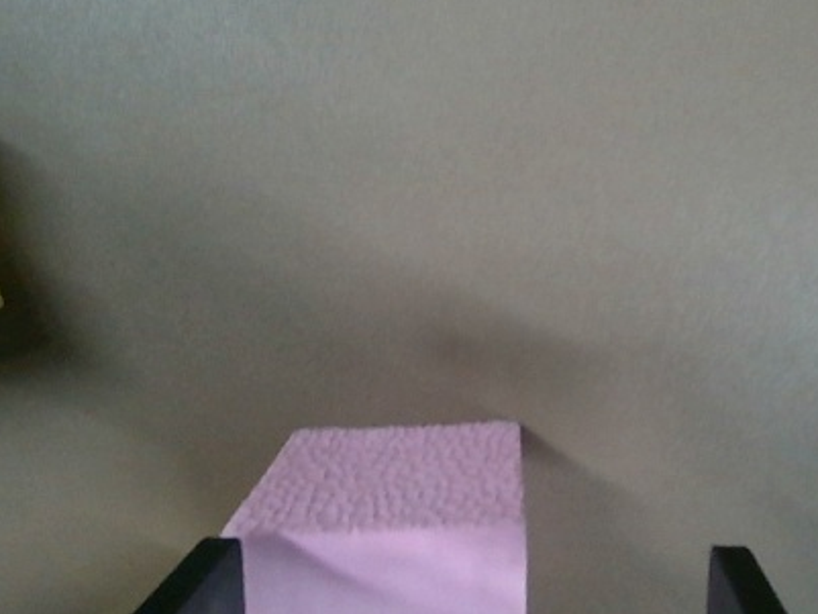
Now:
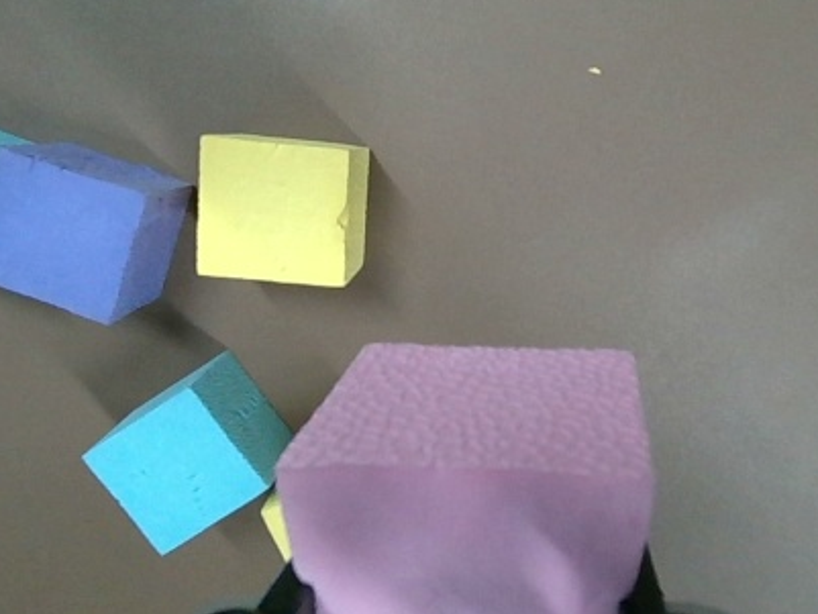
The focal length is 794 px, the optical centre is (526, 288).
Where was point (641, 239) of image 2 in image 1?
[494, 50]
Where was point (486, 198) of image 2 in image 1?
[169, 92]
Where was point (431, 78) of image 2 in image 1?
out of view
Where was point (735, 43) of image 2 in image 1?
out of view
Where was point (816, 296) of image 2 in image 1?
out of view
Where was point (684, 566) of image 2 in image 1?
out of view
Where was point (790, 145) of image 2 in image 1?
out of view
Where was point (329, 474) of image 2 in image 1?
moved
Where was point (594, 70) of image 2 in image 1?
out of view
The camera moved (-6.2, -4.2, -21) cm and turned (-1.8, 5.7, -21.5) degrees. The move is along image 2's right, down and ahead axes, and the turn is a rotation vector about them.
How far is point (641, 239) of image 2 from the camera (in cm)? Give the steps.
Same point in image 1: (494, 50)
Lens distortion: small
Without the rotation = (494, 50) rotated by (1.8, -5.7, 21.5) degrees = (511, 12)
Disparity in y = 12 - 239 = -227 px
Pixels from centre = 12 - 288 = -276 px
Depth = (focal length * move down - pixels from centre * move ahead) / disparity = (794 * (-4.2) - (-276) * (-21)) / (-227) = (-3334.8 - 5796) / (-227) = -9130.8 / (-227) = 40.2 cm
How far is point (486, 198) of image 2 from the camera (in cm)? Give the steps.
Same point in image 1: (169, 92)
Lens distortion: small
Without the rotation = (169, 92) rotated by (1.8, -5.7, 21.5) degrees = (176, -84)
Disparity in x = 176 - 486 = -310 px
Pixels from centre = 176 - 526 = -350 px
Depth = (focal length * move right - pixels from centre * move ahead) / disparity = (794 * (-6.2) - (-350) * (-21)) / (-310) = (-4922.8 - 7350) / (-310) = -12272.8 / (-310) = 39.6 cm
